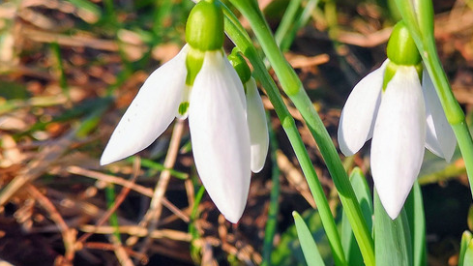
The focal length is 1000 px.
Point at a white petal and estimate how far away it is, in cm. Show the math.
Position in the image: (221, 134)
Edges: (211, 51), (232, 221)
Size in the image = √((232 - 211)² + (221 - 51)²) = 171 px
Real size ≈ 2.3 cm
Depth = focal length × real size / size in the image = 1000 × 2.3 / 171 = 13.5 cm
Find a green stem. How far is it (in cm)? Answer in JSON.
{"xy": [318, 137], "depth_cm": 14.9}
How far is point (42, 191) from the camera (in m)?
0.227
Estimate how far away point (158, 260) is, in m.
0.226
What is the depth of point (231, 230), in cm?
22.6
